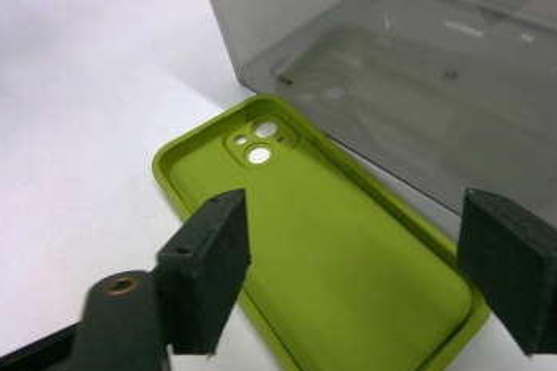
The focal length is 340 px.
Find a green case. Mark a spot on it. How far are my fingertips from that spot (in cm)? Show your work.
Where the fingertips would meet: pixel (352, 216), depth: about 11.2 cm
Green case: pixel (364, 306), depth: about 13.1 cm
Ahead = object depth - fingertip depth = 13.1 - 11.2 = 1.9 cm
Right of the fingertips: about 0.6 cm
Down from the fingertips: about 3.6 cm
Total distance = sqrt(ahead^2 + right^2 + down^2) = sqrt(1.9^2 + 0.6^2 + 3.6^2) = 4.1 cm
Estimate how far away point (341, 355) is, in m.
0.12
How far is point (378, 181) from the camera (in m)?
0.16
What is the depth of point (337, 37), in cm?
23.1
